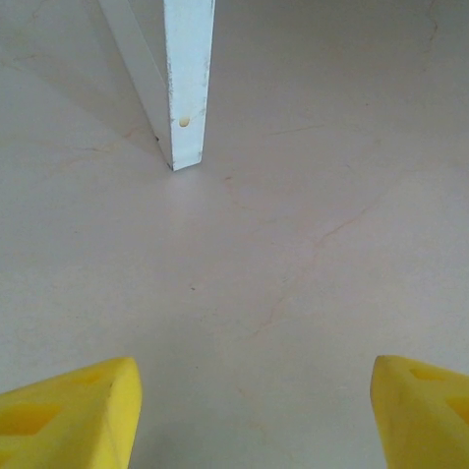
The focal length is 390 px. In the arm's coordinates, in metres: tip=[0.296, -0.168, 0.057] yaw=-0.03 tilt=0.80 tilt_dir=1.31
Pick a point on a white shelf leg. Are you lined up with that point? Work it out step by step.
White shelf leg: at (188, 86)
Spot straight below the gripper: (228, 372)
Gap right in the picture ≈ -0.020 m
Gap up in the picture ≈ 0.073 m
Picture right, in the arm's axes = (cos(yaw), sin(yaw)) = (cos(-0.03), sin(-0.03)) = (1.000, -0.030)
Picture up, in the arm's axes = (-sin(yaw), cos(yaw)) = (0.030, 1.000)
Move = gap right · picture right + gap up · picture up = -0.020 · (1.000, -0.030) + 0.073 · (0.030, 1.000) = (-0.018, 0.074) m
New position = tip + move = (0.296, -0.168) + (-0.018, 0.074) = (0.278, -0.094) m
Distance to move = √((-0.018)² + 0.074²) = 0.076 m
Lined up (within 0.02 m)? 0.076 ≥ 0.02, so no
